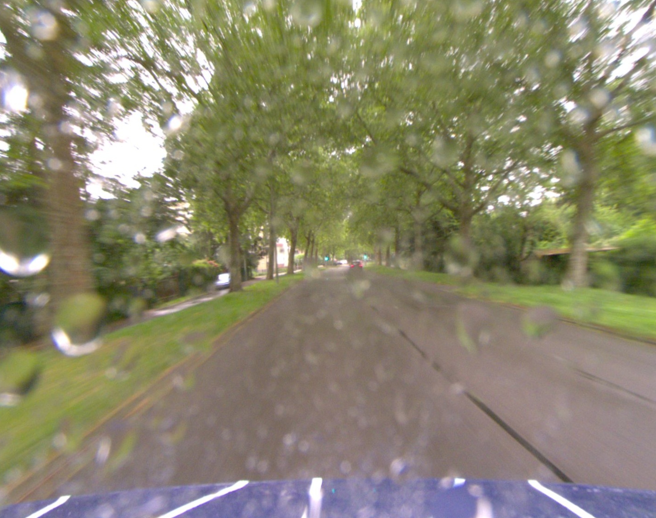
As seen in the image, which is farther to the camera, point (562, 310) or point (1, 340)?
point (1, 340)

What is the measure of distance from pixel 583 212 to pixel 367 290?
9.56 meters

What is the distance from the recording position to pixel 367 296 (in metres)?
18.2

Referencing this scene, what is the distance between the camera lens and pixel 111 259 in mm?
17913

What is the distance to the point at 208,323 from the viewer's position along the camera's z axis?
10.5 m

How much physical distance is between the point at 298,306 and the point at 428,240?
40898 millimetres

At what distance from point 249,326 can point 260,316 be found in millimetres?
2179

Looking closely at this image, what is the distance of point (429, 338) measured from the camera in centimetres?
857

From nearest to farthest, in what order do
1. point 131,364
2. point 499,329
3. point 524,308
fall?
point 131,364 → point 499,329 → point 524,308

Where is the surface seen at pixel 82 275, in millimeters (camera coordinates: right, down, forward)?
(-4325, 295, 7270)

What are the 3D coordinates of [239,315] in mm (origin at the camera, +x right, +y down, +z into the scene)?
(-2601, 1650, 12138)

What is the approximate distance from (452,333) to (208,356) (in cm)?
500

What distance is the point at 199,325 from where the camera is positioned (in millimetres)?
10484

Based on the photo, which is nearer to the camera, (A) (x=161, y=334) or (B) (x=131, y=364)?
(B) (x=131, y=364)

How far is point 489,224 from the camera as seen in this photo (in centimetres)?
3875

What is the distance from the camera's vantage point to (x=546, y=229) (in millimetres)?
40487

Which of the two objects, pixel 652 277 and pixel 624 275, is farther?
pixel 624 275

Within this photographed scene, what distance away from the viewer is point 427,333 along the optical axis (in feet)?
29.7

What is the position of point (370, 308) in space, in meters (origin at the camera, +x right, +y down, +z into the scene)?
(1.39, 1.66, 13.97)

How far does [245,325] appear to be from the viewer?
1126 centimetres

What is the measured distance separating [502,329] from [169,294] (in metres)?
24.9

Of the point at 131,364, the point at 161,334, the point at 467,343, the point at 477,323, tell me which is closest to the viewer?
the point at 131,364

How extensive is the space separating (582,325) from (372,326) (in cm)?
447
